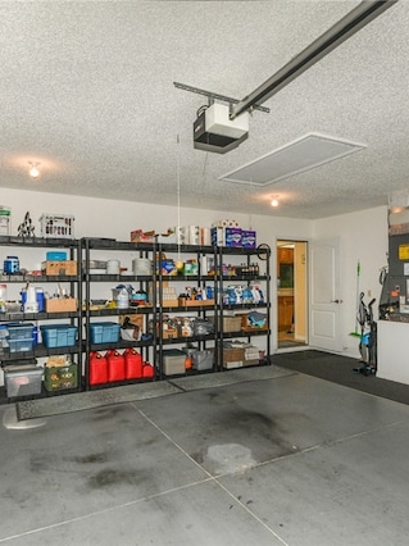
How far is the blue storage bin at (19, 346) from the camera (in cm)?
449.2
